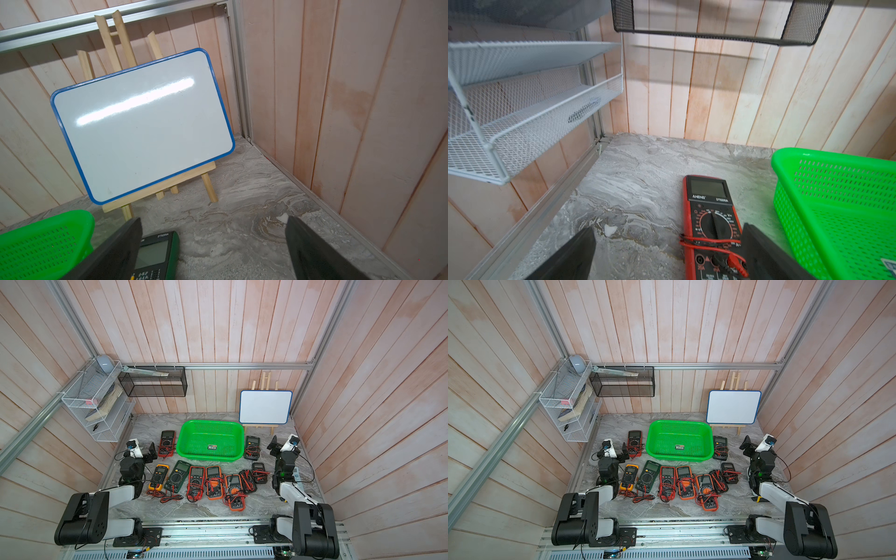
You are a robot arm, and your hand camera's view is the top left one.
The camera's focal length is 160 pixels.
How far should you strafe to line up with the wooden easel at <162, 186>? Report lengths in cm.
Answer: 10.6 left
